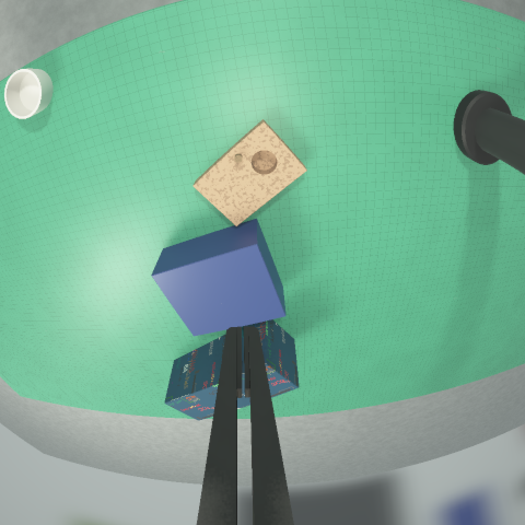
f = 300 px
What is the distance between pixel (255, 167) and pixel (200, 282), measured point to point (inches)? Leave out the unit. 5.5
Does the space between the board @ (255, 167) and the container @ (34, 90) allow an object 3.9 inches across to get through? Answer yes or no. yes
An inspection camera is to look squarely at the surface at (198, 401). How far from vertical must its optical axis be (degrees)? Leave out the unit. 0
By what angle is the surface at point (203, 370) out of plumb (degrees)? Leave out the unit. 0
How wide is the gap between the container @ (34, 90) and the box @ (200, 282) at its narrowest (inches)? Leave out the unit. 9.1
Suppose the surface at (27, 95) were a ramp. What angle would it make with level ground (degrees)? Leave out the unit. 0
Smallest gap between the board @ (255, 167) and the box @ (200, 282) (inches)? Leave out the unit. 0.2
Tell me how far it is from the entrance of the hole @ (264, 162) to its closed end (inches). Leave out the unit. 0.6
